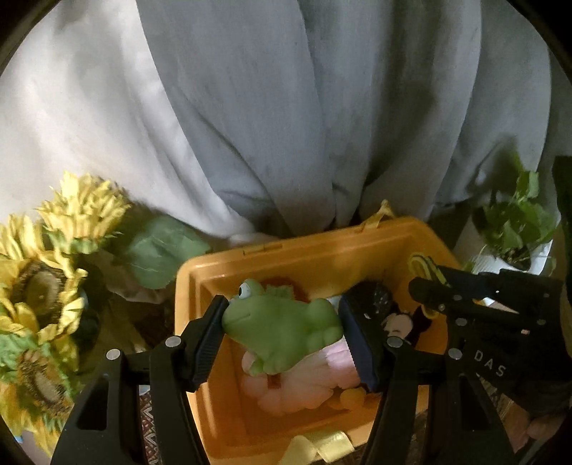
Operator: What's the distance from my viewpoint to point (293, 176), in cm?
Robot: 21
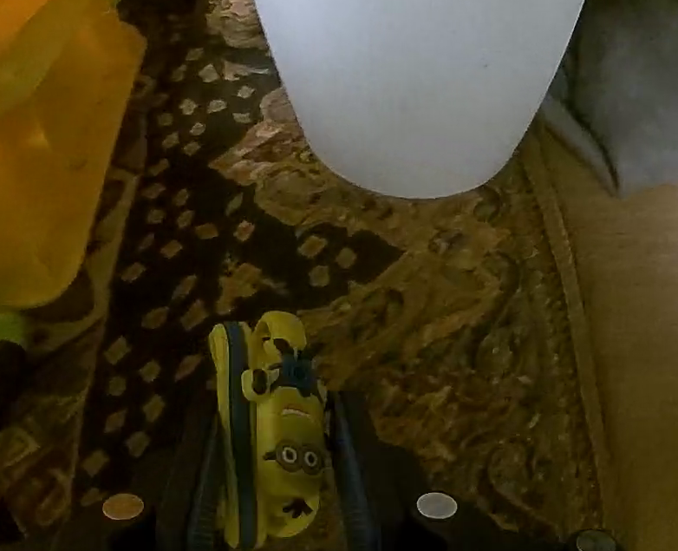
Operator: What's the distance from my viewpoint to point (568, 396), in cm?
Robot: 18
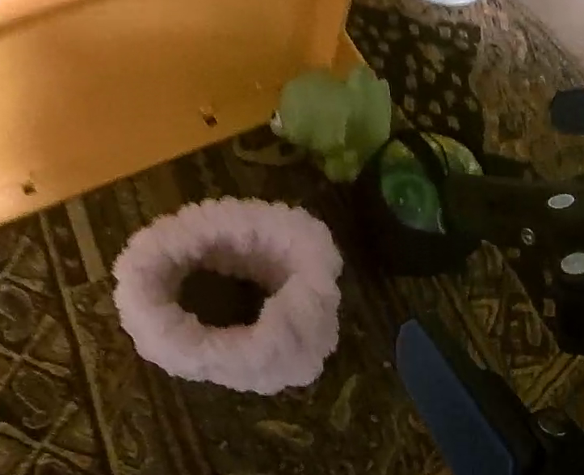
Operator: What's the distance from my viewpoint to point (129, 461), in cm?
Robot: 18
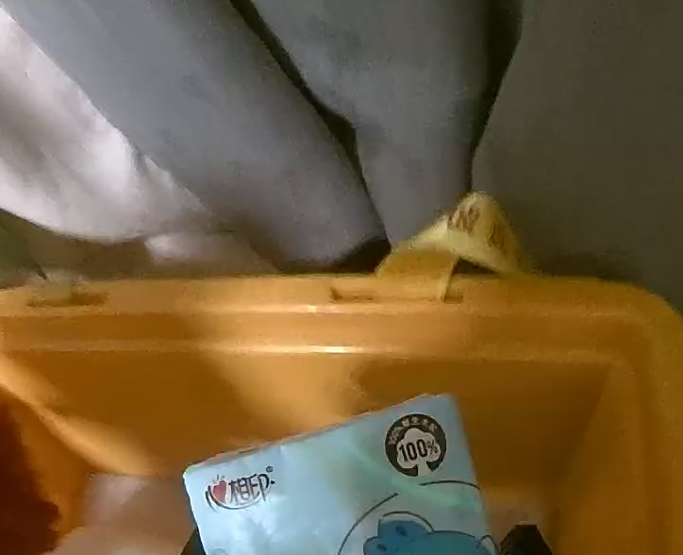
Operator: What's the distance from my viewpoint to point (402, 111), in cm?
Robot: 19
